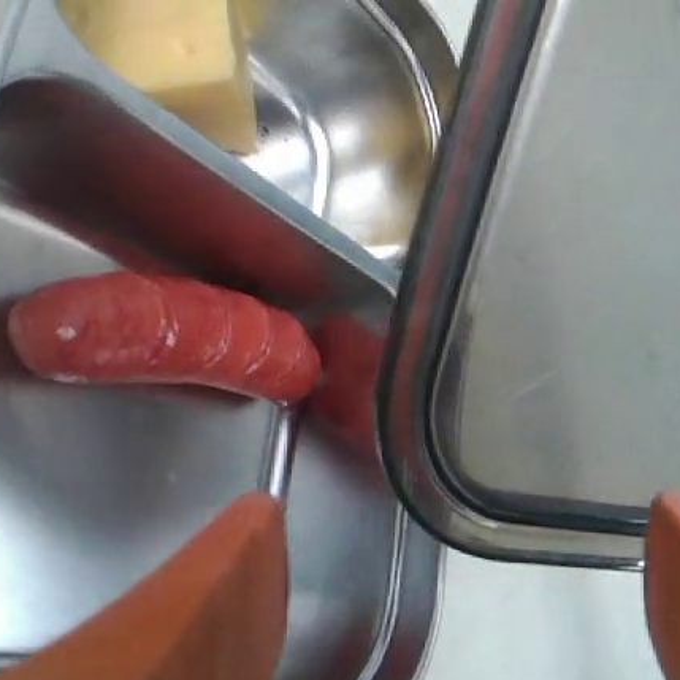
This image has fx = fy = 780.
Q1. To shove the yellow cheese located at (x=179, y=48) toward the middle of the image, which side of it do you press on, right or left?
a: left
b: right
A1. a

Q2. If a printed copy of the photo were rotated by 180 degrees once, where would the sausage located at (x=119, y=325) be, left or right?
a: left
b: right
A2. b

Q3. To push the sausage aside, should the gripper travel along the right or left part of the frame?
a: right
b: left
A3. b

